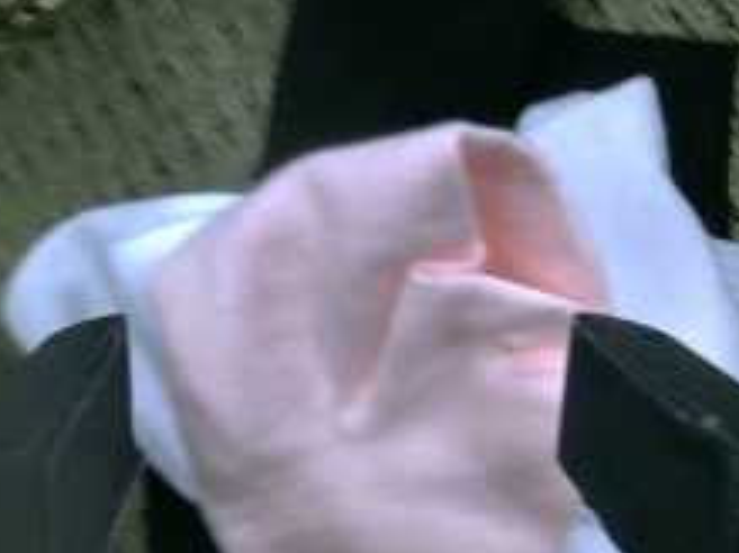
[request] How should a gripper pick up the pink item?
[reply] Pinch a raised fold of the soft fabric gently and lift it slowly, so the white fabric beneath isn't dragged along.
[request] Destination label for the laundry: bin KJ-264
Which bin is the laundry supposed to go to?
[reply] The laundry should go to bin KJ-264.
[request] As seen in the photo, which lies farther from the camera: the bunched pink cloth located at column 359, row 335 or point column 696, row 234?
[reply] point column 696, row 234
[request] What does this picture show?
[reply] A blurry close-up shows a rumpled pink cloth on top of white fabric, with black material and a textured greenish-brown surface behind and dark gripper fingers at the lower edges.
